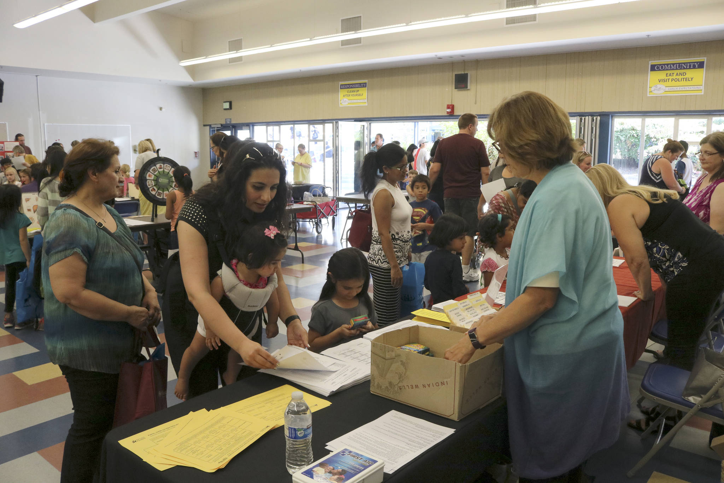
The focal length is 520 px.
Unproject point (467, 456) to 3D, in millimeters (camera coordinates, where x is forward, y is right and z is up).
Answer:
(1443, 295, -600)

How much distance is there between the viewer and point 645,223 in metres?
2.63

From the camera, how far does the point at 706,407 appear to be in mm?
2219

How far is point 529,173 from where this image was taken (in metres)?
1.50

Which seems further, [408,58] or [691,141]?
[408,58]

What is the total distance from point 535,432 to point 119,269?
5.08 ft

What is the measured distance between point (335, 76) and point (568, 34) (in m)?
5.90

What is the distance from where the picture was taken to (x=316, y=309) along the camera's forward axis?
8.21ft

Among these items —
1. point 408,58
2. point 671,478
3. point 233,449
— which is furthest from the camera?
point 408,58

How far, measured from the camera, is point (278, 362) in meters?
1.66

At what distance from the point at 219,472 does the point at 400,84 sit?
11.1 meters

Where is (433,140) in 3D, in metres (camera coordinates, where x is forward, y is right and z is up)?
(12.99, 1.80, 2.53)

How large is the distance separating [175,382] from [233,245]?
223 centimetres

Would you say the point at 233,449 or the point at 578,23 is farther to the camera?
the point at 578,23

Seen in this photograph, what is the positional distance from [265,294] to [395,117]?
34.2 ft

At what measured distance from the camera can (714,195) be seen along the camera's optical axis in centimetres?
360

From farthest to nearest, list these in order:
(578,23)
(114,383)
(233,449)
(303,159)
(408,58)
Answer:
(303,159), (408,58), (578,23), (114,383), (233,449)

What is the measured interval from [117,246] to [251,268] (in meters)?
0.57

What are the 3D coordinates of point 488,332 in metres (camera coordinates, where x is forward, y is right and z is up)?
(1.41, 0.34, -0.25)

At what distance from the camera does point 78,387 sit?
1887 mm

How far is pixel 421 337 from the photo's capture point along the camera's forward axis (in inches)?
71.8

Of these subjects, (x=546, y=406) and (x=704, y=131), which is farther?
(x=704, y=131)

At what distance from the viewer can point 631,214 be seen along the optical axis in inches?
102
